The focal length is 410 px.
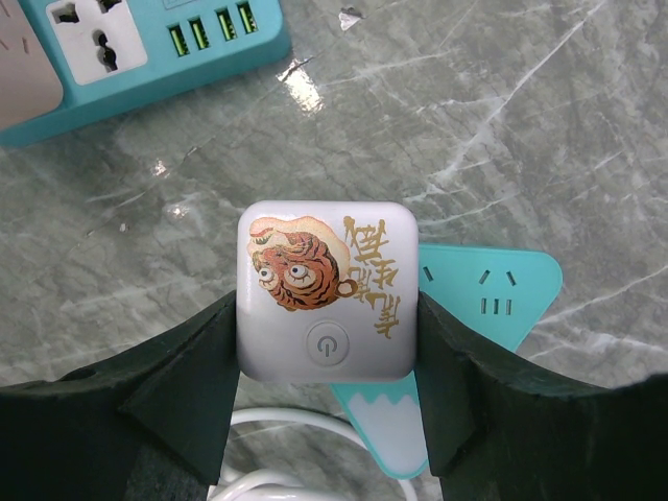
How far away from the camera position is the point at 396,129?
0.709 ft

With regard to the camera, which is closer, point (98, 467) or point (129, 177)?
point (98, 467)

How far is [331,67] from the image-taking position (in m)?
0.209

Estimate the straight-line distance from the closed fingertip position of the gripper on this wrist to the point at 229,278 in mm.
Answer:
97

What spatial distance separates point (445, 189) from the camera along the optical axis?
0.732 ft

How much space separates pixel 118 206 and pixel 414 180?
15.9 centimetres

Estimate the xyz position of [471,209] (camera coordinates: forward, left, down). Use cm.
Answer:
(22.6, -7.1, -2.1)

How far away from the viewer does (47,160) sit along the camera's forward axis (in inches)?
8.33

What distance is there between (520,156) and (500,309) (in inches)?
3.46

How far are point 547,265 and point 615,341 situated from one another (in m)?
0.100

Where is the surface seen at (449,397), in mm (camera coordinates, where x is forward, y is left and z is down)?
(91, -24, 33)

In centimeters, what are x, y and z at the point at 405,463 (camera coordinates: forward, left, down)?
(20.2, -3.2, 10.7)

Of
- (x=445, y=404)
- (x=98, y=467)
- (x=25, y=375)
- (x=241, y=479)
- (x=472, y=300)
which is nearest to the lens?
(x=98, y=467)

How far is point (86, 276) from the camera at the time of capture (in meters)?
0.224

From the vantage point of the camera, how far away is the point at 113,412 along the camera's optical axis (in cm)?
6.5

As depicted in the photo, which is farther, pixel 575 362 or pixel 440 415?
pixel 575 362

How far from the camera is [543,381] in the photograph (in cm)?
7.0

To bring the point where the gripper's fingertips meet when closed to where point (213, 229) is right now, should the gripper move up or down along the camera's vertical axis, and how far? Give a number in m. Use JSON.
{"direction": "up", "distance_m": 0.029}

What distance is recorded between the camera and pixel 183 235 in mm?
222

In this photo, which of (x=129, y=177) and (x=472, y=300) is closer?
(x=472, y=300)

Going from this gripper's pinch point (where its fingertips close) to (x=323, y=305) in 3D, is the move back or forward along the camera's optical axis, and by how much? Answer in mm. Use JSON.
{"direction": "back", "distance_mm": 26}

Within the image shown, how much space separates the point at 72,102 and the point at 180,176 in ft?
0.186

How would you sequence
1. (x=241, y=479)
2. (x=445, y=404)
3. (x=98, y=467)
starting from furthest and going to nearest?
1. (x=241, y=479)
2. (x=445, y=404)
3. (x=98, y=467)

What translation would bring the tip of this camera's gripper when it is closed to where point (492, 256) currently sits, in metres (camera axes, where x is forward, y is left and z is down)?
(0.039, -0.074, -0.015)

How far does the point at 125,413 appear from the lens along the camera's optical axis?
6.9 cm

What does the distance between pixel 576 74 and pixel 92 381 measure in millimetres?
248

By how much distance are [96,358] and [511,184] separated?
254mm
